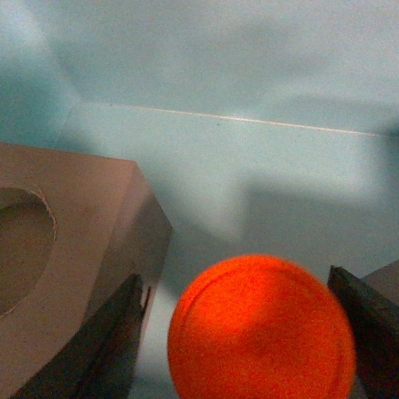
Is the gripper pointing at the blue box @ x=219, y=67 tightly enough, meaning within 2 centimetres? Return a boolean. false
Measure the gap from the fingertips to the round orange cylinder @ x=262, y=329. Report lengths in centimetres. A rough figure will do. about 2 centimetres
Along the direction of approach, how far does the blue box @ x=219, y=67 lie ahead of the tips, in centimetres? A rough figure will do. about 15 centimetres
